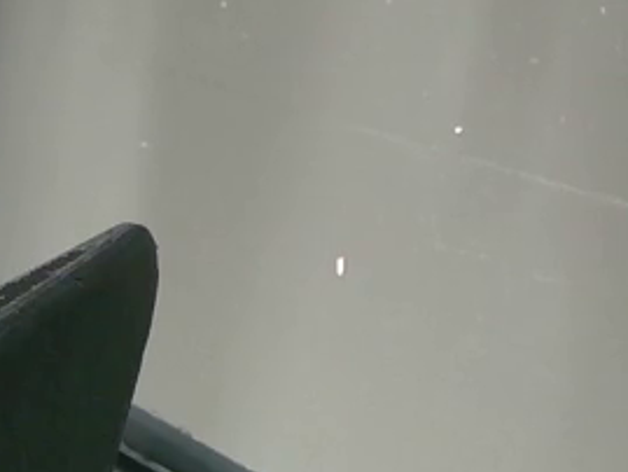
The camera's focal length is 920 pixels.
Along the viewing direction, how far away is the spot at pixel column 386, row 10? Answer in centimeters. Depth: 39.3 centimeters.
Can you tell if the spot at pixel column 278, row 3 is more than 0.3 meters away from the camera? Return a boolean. true
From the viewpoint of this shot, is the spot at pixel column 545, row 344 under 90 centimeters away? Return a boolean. true
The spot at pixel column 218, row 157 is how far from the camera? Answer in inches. It's 18.5 inches away.
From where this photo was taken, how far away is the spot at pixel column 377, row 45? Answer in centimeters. Estimated at 39.9 centimeters.
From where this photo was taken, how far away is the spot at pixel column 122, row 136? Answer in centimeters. Estimated at 51.5 centimeters.
